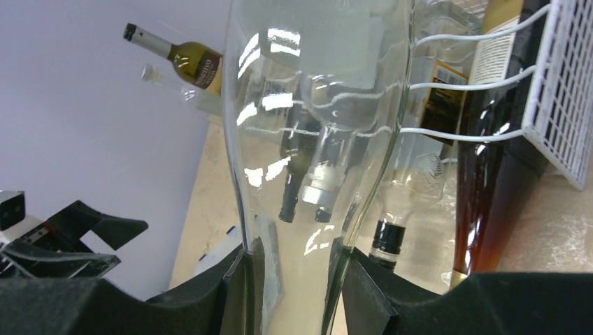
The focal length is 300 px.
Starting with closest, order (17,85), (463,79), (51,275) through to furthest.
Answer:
(463,79) < (51,275) < (17,85)

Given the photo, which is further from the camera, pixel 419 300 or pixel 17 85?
pixel 17 85

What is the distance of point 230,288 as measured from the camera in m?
0.084

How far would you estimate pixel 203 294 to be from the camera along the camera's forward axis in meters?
0.075

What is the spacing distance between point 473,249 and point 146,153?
817 mm

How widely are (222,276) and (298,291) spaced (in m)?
0.032

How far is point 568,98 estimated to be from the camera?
193mm

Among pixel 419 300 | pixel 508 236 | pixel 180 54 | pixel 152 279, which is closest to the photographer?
pixel 419 300

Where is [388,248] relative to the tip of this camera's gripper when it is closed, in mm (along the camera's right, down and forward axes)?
(90, 43, 159)

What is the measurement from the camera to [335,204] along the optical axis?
110 millimetres

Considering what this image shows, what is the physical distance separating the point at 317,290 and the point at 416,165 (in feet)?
0.727

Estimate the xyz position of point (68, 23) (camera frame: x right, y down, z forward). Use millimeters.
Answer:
(-557, -354, 717)

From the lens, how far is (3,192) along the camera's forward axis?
40.3 centimetres

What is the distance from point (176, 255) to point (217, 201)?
259 millimetres

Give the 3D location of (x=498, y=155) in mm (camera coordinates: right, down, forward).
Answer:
(157, -13, 240)

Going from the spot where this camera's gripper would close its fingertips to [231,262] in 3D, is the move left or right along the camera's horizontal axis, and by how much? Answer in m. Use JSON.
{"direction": "left", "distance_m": 0.023}

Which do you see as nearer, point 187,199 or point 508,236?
point 508,236

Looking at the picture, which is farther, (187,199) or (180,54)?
(187,199)

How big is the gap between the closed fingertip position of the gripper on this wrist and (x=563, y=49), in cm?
18.8

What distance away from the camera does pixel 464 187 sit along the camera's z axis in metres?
0.266

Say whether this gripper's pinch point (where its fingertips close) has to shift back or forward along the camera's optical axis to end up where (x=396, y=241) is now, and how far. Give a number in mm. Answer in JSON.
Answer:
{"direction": "forward", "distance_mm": 160}

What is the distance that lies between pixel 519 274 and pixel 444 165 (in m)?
0.304

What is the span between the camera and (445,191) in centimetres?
33.0

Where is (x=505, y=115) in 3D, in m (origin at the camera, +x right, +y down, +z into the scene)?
(0.158, -0.043, 0.232)

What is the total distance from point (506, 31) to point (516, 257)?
0.191m

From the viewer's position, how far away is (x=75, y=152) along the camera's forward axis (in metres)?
0.729

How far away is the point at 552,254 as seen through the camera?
250 millimetres
